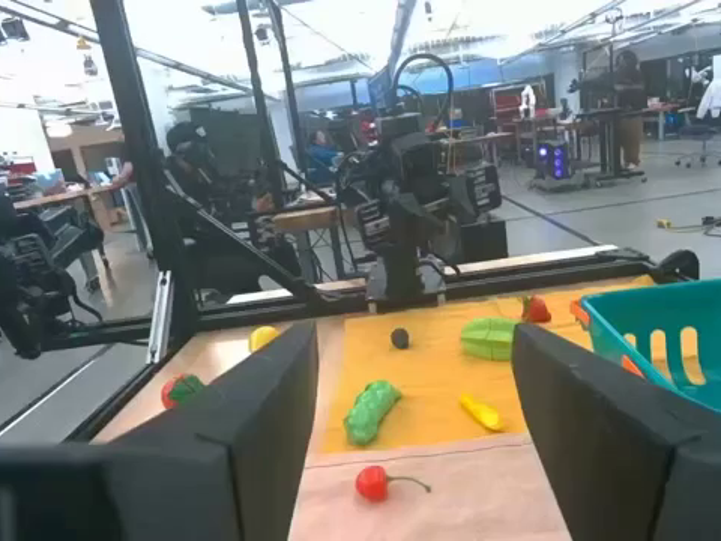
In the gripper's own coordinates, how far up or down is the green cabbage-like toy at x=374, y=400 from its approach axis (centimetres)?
22.3 down
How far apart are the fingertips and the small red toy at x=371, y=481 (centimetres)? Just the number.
28.9
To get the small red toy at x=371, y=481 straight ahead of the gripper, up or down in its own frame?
down
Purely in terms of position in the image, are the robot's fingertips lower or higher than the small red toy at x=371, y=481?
higher
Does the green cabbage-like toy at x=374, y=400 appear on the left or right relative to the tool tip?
left
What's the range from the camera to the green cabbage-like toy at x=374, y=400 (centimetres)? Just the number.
45.9
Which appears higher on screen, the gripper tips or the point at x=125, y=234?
the point at x=125, y=234
